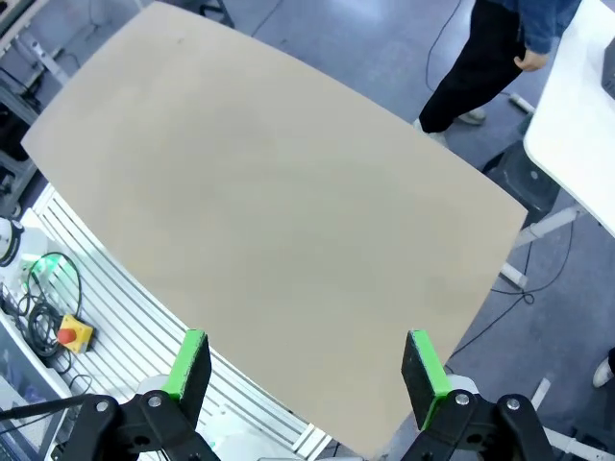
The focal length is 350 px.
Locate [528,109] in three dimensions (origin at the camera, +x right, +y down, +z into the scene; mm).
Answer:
(1300, -750, 1674)

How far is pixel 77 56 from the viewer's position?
6.431ft

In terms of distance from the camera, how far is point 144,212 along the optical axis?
0.67 m

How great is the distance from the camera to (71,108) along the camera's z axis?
74.8 cm

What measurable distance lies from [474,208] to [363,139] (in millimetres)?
268

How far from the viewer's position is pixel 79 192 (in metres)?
0.68

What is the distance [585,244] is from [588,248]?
30 millimetres

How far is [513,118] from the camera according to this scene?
1707 mm

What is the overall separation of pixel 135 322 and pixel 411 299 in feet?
2.05

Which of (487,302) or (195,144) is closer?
(195,144)

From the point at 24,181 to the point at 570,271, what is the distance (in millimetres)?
3135

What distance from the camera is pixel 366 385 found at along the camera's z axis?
579 mm

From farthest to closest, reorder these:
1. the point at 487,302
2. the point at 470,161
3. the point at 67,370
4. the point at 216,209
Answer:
the point at 470,161, the point at 487,302, the point at 67,370, the point at 216,209

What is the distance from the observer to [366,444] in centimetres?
55.2

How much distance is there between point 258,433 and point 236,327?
27.9 cm

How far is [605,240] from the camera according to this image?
151.1 cm

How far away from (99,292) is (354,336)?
0.64 meters

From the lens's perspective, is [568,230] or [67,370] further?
[568,230]

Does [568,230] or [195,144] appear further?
[568,230]

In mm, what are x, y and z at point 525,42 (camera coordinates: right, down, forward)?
(610, -548, 737)

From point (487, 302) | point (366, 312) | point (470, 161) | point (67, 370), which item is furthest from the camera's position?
point (470, 161)

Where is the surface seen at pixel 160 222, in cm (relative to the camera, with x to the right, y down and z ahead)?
(-29.9, -2.9, 66.0)

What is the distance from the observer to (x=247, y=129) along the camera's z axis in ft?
2.31
